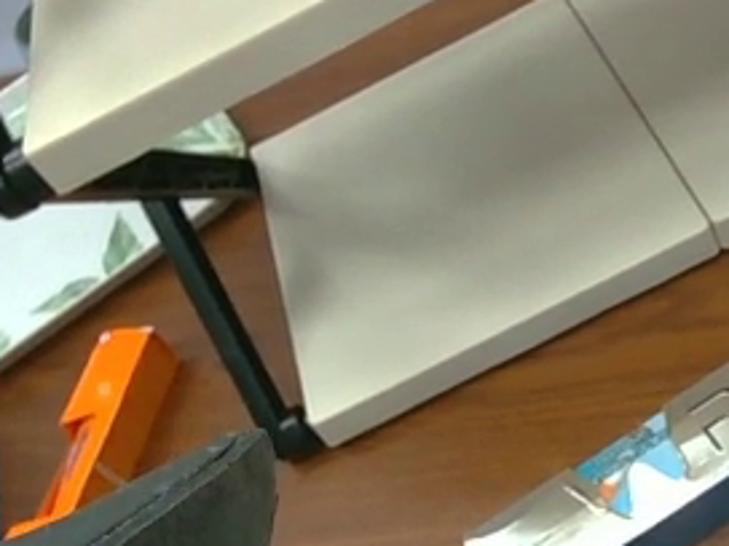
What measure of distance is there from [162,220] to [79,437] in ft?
0.463

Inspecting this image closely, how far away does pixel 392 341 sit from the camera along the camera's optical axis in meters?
0.561

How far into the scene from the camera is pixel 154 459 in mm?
631

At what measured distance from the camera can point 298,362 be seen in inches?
22.99

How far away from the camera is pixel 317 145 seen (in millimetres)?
694

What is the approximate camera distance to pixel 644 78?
594 millimetres

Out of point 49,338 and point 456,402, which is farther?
point 49,338

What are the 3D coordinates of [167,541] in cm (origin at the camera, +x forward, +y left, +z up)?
(11.7, 2.1, -2.9)

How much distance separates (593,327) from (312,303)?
0.162m

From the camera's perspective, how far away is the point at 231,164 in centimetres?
66.1

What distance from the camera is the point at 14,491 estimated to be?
2.201 ft

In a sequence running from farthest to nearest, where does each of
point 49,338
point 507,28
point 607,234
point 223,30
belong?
point 49,338 → point 507,28 → point 607,234 → point 223,30

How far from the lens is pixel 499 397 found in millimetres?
540

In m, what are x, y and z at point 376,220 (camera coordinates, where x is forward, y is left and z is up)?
(0.626, -0.009, 0.030)

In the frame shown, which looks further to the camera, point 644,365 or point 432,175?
point 432,175

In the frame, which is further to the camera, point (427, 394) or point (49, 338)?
point (49, 338)

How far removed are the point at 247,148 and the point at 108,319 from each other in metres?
0.150

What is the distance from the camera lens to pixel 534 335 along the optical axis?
53.8 centimetres

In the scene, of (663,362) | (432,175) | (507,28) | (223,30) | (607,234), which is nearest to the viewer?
(223,30)

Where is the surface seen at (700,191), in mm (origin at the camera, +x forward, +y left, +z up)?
(524, -172, 43)

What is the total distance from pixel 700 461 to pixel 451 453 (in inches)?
5.80

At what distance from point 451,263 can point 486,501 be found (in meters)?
0.136

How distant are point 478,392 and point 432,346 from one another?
0.034m
